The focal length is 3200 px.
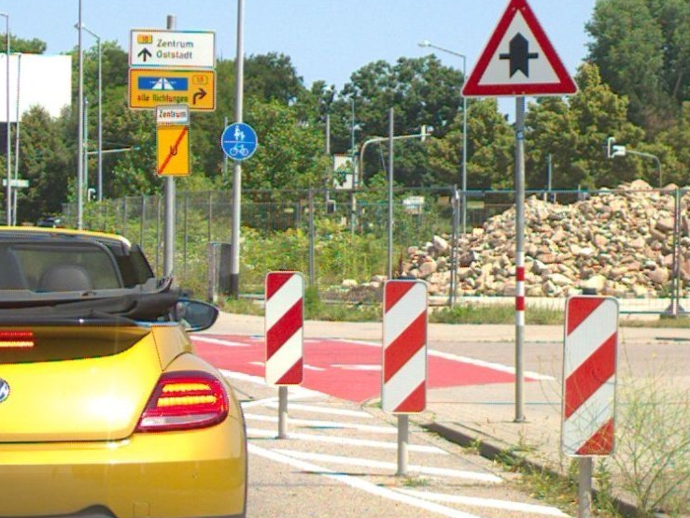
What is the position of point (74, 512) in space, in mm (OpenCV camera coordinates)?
(-846, 788, 9982)

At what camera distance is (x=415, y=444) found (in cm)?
2082

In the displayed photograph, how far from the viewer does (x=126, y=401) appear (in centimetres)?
1023

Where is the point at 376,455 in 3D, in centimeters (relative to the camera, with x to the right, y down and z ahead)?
(19, 120, 1962)

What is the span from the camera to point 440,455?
65.2 ft

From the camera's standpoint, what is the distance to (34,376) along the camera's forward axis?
1024 centimetres

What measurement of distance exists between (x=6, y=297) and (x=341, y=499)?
5622mm

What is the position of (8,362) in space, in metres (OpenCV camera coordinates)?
(-1.08, 0.33, 10.30)

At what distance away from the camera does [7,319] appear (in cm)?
1053

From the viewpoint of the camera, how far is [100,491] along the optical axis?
1001cm

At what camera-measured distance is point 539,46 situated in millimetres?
22073

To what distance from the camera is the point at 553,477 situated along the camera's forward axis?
17.9m

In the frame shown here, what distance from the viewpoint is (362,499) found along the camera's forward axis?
1686cm
